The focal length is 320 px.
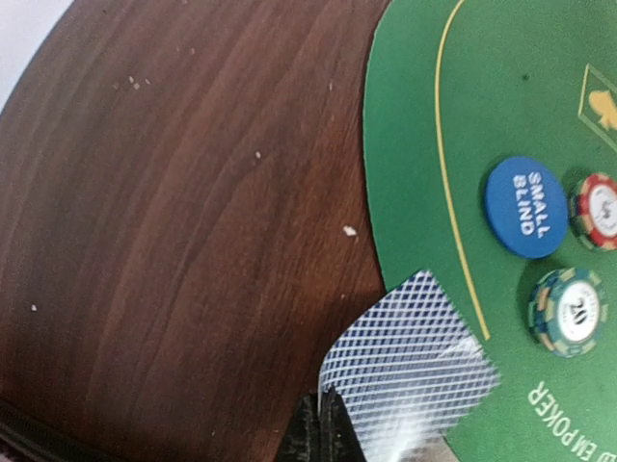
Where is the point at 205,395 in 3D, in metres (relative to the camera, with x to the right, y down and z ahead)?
(-0.049, 0.067, 0.125)

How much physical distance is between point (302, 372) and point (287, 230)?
2.34 inches

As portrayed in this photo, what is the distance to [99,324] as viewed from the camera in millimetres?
131

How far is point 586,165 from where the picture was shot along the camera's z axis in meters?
0.133

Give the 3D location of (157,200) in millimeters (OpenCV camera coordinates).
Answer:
(-75, -19, 140)

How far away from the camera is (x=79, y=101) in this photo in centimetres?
15.4

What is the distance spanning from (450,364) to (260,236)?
0.316 ft

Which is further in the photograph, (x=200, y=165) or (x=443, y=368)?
(x=200, y=165)

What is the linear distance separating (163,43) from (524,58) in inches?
8.59

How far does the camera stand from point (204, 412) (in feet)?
0.404

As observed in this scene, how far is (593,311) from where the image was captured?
10.8cm

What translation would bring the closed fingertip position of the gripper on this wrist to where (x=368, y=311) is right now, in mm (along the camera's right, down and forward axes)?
(19, -25, 31)

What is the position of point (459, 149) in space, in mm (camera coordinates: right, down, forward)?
(65, -42, 136)

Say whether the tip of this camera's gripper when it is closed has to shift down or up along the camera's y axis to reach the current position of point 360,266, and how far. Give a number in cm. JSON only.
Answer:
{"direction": "up", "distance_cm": 4.2}

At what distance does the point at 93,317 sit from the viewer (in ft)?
0.432

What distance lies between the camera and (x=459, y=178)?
0.134 m

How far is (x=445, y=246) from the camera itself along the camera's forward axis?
12.9cm

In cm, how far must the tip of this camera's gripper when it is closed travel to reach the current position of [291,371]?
3.4

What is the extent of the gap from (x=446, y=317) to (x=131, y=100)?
19.5 centimetres

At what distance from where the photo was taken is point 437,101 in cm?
14.1

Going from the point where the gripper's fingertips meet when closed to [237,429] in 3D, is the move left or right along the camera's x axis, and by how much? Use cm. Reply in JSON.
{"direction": "left", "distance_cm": 3.6}

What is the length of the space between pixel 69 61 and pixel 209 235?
0.185 metres

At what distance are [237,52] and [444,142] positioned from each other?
11.8 cm

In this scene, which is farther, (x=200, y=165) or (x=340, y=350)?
(x=200, y=165)
